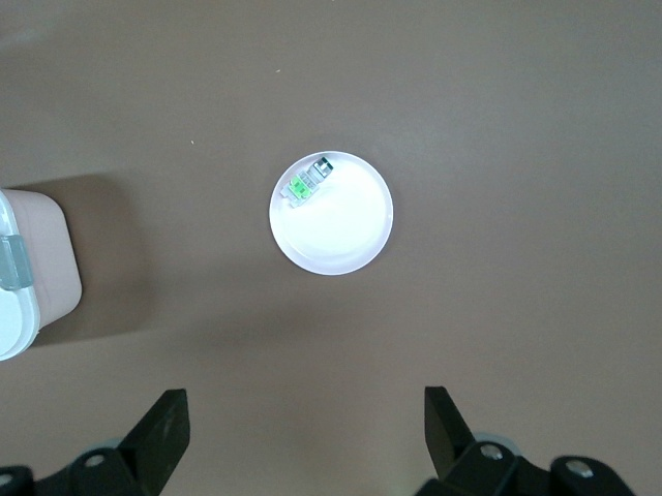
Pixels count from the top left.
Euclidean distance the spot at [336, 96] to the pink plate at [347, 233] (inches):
8.0
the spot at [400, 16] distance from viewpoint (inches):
22.6
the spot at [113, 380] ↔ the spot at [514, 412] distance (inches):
26.1
